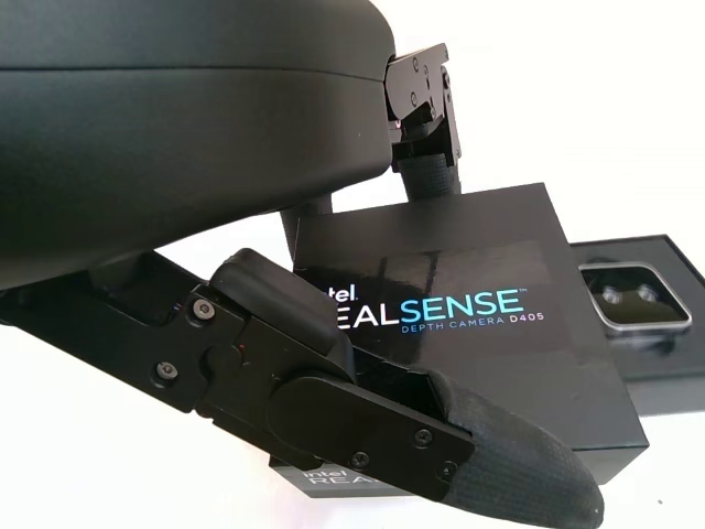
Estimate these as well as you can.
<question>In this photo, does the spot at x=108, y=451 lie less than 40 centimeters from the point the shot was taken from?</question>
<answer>Yes</answer>
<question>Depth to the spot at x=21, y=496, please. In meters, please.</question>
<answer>0.217 meters</answer>
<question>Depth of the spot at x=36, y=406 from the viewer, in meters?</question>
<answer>0.251 meters</answer>
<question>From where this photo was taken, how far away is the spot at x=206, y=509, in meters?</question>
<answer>0.200 meters</answer>
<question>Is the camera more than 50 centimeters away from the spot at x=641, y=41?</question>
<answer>No</answer>
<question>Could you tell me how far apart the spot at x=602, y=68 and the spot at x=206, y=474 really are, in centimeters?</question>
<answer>42.8 centimeters</answer>
